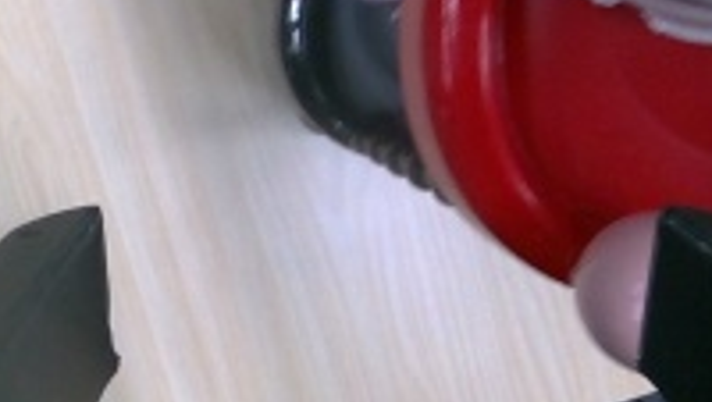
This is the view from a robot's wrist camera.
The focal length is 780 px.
Q: Check: the point at (631, 300) nearer than 8.6 inches to camera? True or false?
A: True
Q: Assess if the point at (418, 119) is at a larger distance from the camera than the point at (343, 101). True or false?
A: False
Q: Where along the depth axis is the point at (432, 58), counting from the camera?
A: 6.0 inches
